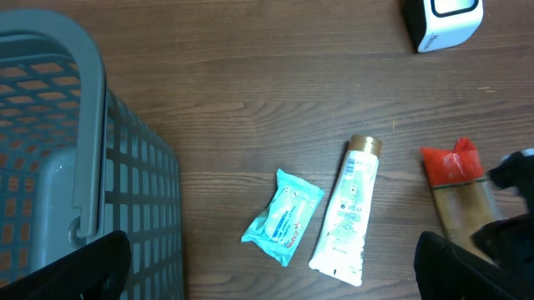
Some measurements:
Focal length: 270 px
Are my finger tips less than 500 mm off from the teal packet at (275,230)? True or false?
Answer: true
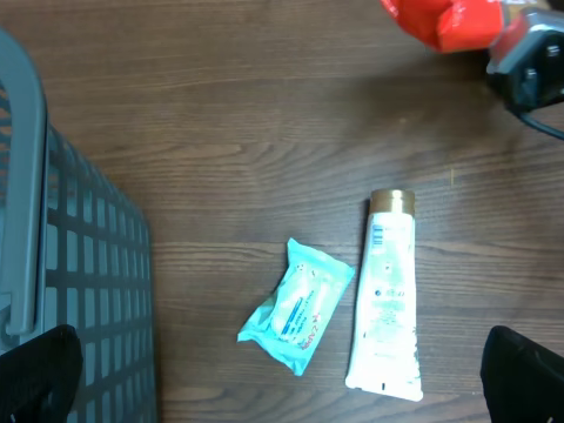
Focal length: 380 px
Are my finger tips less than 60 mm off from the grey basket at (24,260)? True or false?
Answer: false
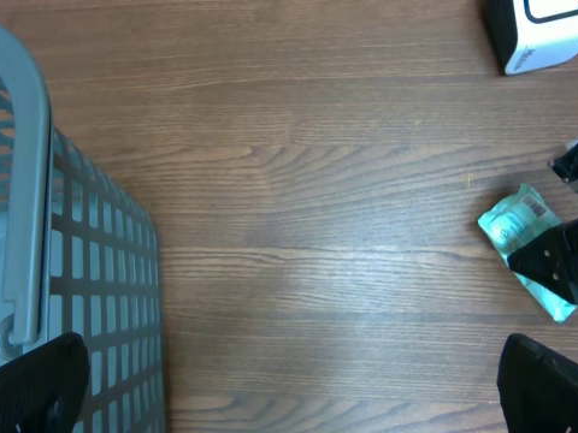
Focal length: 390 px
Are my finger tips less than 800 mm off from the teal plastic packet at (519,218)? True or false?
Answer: true
